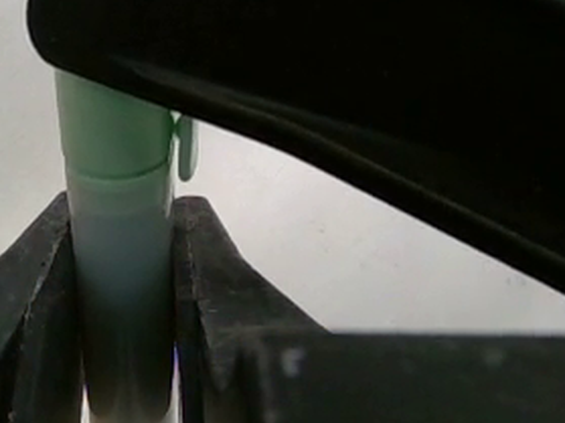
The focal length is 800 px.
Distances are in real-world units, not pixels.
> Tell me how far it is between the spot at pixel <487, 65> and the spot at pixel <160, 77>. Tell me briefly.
~32 millimeters
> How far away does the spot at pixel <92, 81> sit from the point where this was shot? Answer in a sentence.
The camera is 83 millimeters from the spot at pixel <92, 81>.
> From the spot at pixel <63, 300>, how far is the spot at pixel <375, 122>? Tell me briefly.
About 41 millimeters, straight-line.
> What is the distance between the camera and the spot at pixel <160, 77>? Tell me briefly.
About 82 millimeters.
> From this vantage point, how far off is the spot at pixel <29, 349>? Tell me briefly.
Roughly 76 millimeters.
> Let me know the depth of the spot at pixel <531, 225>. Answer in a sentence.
The spot at pixel <531, 225> sits about 83 millimeters away.
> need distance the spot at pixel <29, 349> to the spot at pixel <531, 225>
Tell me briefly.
Roughly 50 millimeters in a straight line.
